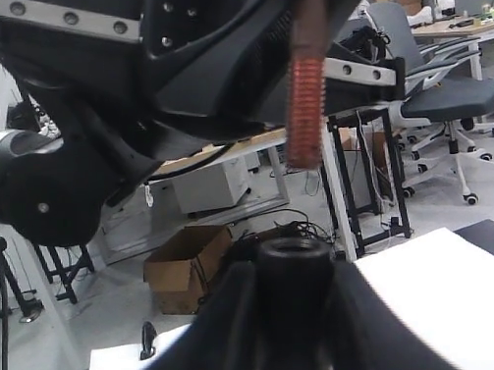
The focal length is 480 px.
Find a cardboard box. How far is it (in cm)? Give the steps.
Position in the image: (180, 271)
Endpoints: (160, 309), (200, 227)
Span in the image = sqrt((200 - 160)^2 + (309 - 227)^2) = 91 px
Real span: about 41.1 cm
Distance from the camera = focal length * real span / span in the image = 480 * 41.1 / 91 = 216.8 cm
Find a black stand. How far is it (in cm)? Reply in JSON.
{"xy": [67, 273], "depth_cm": 257.6}
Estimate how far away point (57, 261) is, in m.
2.546
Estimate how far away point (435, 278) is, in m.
0.699
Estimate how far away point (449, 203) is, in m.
2.528
